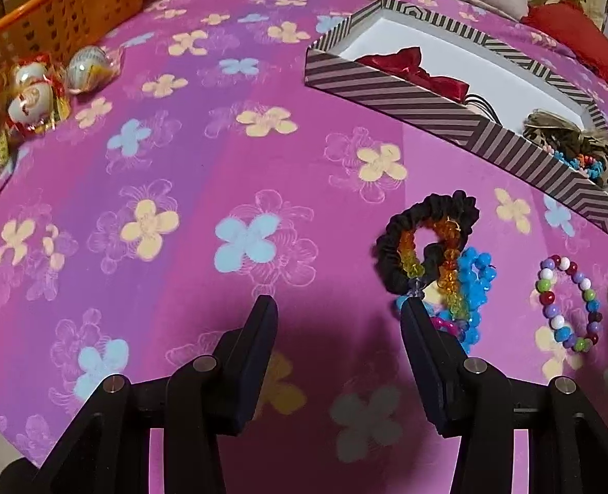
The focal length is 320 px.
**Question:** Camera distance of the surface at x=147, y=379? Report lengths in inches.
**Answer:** About 5.4 inches.

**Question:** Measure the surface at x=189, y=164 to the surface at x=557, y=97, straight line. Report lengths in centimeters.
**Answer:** Around 45.5 centimeters, point to point.

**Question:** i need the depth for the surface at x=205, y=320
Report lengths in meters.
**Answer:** That's 0.154 meters.

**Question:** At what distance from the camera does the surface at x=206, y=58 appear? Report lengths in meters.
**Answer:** The depth is 0.267 meters.

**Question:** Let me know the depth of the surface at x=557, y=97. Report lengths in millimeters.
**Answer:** 293 millimeters or so.

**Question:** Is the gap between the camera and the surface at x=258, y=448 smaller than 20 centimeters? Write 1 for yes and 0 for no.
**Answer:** 1

